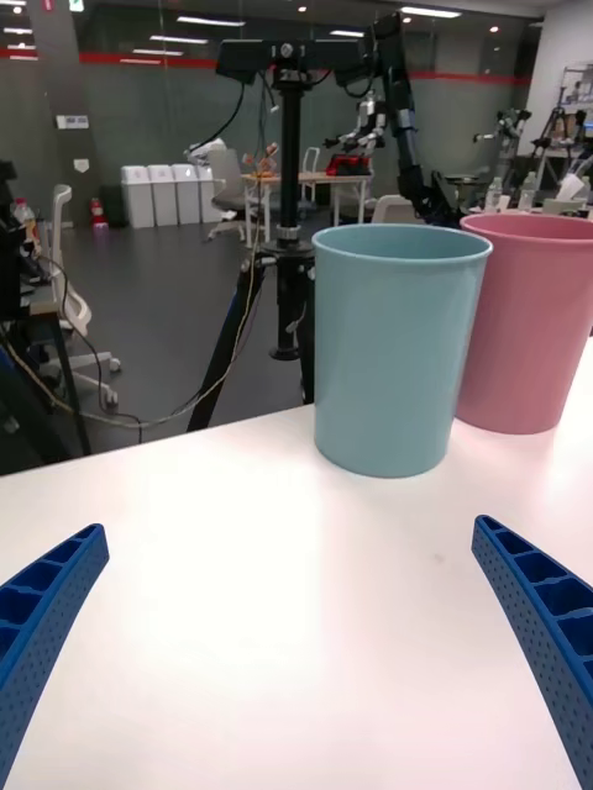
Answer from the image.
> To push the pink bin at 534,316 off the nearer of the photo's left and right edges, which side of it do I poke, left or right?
Left.
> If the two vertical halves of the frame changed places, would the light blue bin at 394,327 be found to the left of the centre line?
Yes.
